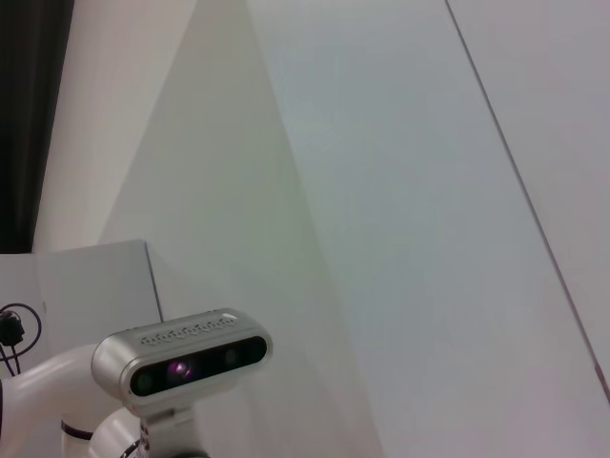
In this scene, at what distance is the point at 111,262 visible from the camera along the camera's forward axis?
177.6cm

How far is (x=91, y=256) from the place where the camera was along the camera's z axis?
1785 mm

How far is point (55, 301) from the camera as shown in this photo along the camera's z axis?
1.784m

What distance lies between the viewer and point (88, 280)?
1781 mm
